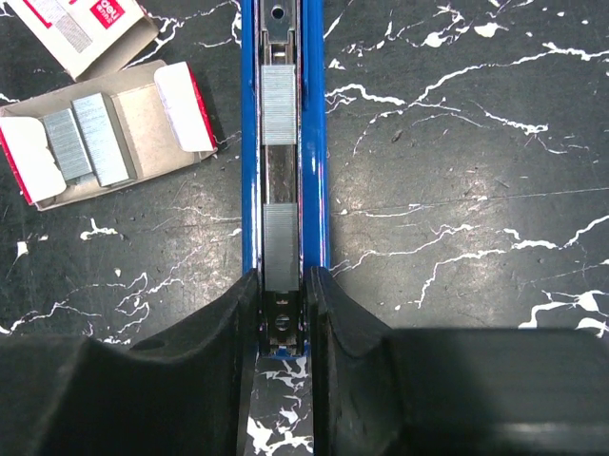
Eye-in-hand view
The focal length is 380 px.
the silvery staple strip located at 93,109 camera depth ... 5.8 in.
width (the silvery staple strip located at 93,109) ... 0.6 in.
longest side of the silvery staple strip located at 93,109 ... 1.4 in.
